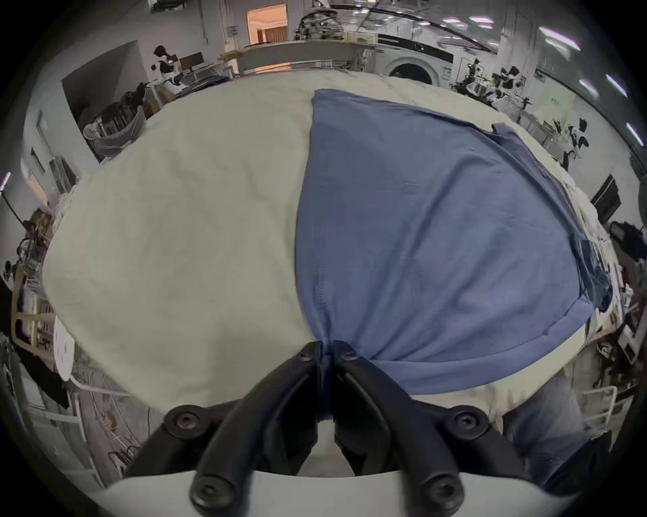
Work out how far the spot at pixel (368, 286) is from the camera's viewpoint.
Roughly 5.5 in.
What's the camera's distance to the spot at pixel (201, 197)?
It's roughly 6.4 in from the lens.
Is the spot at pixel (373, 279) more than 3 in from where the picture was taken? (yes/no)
yes
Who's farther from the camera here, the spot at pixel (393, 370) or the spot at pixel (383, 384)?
The spot at pixel (393, 370) lies farther out.
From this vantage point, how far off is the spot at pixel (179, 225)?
Maybe 5.9 in.
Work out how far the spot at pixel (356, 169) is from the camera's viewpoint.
7.4 in.
